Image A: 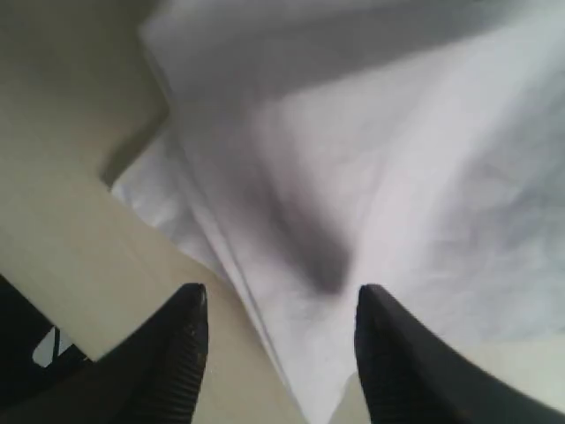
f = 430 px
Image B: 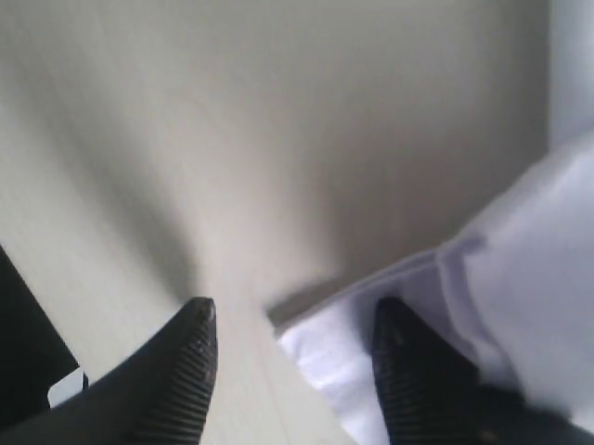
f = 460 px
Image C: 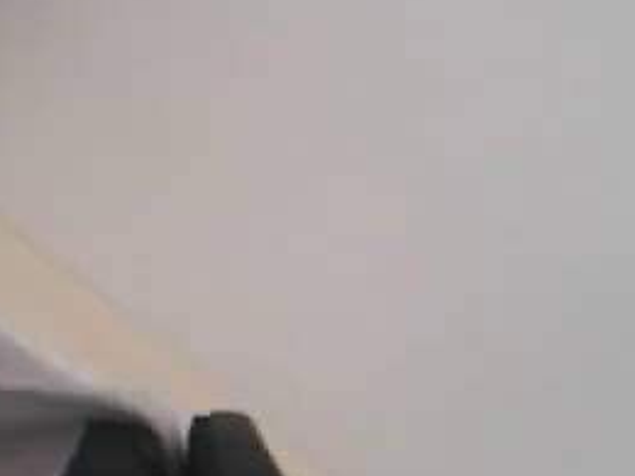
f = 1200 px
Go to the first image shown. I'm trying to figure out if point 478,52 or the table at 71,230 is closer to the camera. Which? point 478,52
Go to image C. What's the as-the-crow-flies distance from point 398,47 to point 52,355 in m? 0.290 m
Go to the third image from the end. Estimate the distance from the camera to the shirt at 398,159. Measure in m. 0.153 m
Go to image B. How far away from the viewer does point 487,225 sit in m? 0.113 m
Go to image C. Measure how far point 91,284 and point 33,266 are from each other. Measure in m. 0.040 m
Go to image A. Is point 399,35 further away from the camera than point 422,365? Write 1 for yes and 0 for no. 1
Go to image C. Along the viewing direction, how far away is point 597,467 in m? 0.745 m
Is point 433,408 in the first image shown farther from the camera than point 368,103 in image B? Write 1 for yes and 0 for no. 0
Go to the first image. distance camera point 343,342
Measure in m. 0.178 m
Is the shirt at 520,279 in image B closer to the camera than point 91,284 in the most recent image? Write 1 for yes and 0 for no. 1
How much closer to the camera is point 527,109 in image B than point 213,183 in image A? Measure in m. 0.053 m
